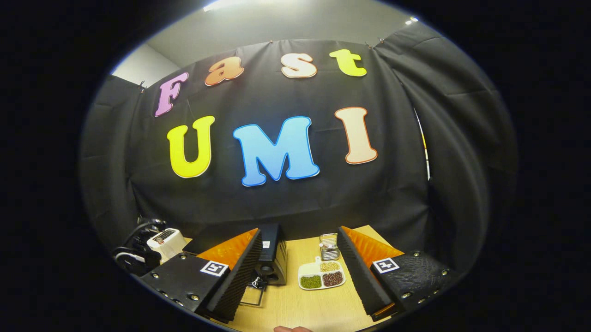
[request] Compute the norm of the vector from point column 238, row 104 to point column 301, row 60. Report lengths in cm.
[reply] 47.2 cm
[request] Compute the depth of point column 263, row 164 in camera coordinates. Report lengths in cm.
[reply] 64.4 cm
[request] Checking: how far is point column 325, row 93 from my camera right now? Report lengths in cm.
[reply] 63.9 cm
